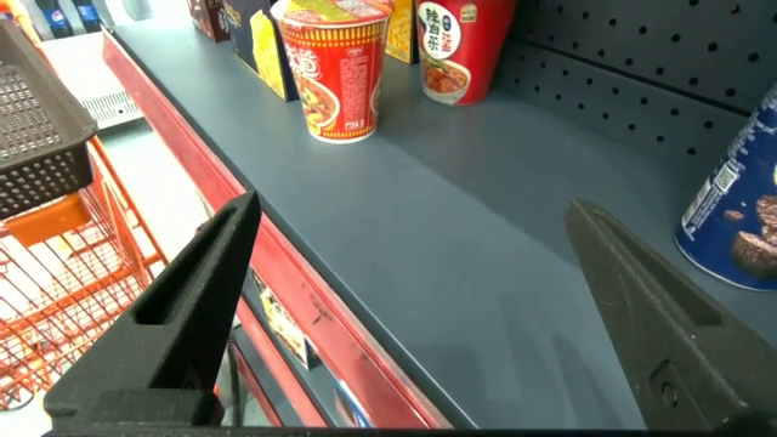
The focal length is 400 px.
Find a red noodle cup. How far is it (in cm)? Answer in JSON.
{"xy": [463, 24], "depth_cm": 36.6}
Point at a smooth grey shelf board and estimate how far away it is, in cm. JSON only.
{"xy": [417, 211], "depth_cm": 30.1}
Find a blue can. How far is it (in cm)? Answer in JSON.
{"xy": [726, 231], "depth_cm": 23.9}
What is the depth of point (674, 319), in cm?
7.8
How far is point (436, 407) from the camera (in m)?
0.205
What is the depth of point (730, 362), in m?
0.069
